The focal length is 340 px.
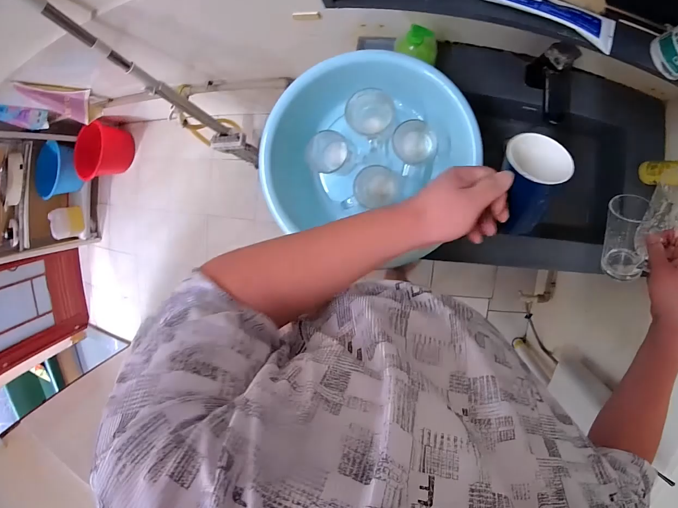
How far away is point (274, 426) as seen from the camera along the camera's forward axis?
17.8 cm

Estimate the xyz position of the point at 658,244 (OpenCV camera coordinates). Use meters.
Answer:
(0.414, -0.007, 0.291)

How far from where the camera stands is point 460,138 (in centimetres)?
54.2

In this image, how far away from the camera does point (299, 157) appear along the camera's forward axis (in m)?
0.604

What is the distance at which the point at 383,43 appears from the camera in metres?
0.598

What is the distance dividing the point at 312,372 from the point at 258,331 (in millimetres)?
92

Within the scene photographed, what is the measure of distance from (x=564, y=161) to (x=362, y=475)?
380 mm

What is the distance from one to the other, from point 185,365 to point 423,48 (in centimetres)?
61.9

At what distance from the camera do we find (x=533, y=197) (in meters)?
0.353

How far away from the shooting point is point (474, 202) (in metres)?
0.320

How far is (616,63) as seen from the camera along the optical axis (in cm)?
45.0

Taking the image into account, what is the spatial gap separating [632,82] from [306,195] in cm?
78.8

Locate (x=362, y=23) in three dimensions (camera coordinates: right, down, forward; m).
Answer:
(0.022, -0.478, 0.580)

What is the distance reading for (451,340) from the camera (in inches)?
13.01

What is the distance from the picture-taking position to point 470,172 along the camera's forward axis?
1.097ft

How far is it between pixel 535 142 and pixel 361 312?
0.286m

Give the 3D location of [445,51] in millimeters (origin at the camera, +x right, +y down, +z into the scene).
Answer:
(209, -442, 604)
